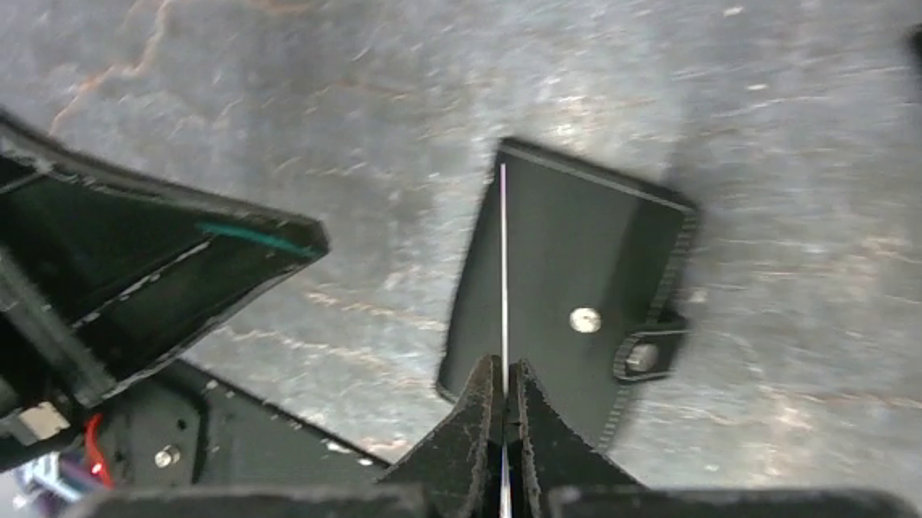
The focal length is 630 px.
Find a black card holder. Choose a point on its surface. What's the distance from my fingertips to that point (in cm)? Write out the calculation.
Where the fingertips would meet: pixel (504, 374), depth ≈ 14.9 cm
Black card holder: pixel (601, 239), depth ≈ 23.0 cm
Forward = object depth - fingertip depth = 23.0 - 14.9 = 8.1 cm
Right of the fingertips ≈ 3.4 cm
Down from the fingertips ≈ -3.9 cm
Straight-line distance = √(forward² + right² + down²) = √(8.1² + 3.4² + (-3.9)²) = 9.6 cm
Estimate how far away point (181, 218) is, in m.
0.193
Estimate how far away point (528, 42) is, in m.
0.232
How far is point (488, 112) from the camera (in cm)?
24.3
